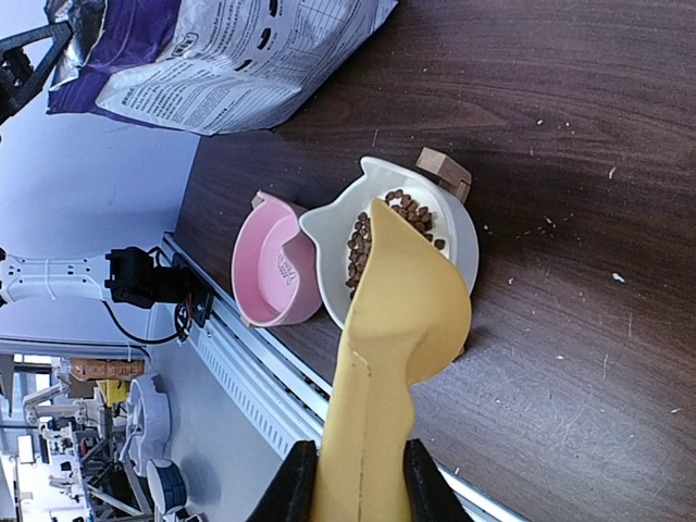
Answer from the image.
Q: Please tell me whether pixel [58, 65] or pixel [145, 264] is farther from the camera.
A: pixel [145, 264]
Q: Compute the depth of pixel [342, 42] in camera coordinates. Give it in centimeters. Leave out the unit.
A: 31.2
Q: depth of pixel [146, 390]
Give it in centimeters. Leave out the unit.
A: 64.4
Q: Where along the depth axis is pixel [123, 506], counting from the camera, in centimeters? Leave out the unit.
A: 243.6
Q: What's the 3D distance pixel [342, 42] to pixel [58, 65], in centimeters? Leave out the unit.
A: 25.9
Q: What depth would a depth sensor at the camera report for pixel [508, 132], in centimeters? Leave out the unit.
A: 25.4
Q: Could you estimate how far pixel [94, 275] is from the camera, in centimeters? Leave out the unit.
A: 46.4
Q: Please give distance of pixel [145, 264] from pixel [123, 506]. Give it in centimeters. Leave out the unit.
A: 350.4
